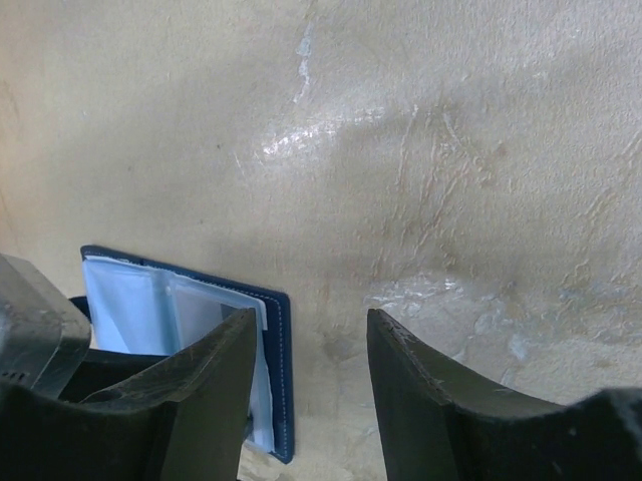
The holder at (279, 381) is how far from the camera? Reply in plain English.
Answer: That's 0.224 metres.
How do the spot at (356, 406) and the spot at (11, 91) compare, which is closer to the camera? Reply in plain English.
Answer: The spot at (356, 406) is closer.
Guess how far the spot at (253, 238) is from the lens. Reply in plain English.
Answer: 0.210 metres.
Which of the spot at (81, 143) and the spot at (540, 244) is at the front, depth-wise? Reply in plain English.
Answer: Looks like the spot at (540, 244).
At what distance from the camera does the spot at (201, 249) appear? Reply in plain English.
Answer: Maybe 0.230 metres.
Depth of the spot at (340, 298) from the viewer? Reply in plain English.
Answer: The spot at (340, 298) sits about 0.195 metres away.
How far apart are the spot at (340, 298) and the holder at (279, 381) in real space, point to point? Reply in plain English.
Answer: The distance is about 0.063 metres.
